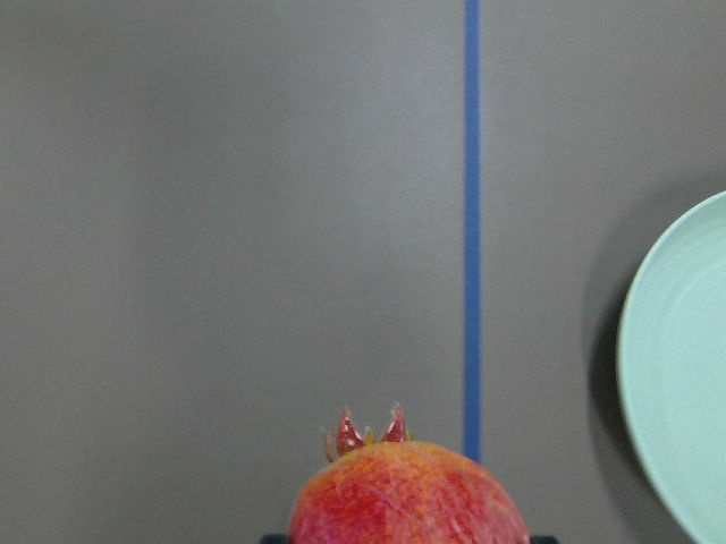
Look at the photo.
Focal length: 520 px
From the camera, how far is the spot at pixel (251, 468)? Approximately 29.6 centimetres.
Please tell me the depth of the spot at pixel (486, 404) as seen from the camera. The spot at pixel (486, 404) sits about 30.9 centimetres away.
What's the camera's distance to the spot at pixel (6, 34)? Somewhere near 35.8 centimetres.
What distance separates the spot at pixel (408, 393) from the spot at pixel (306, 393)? approx 6.0 centimetres
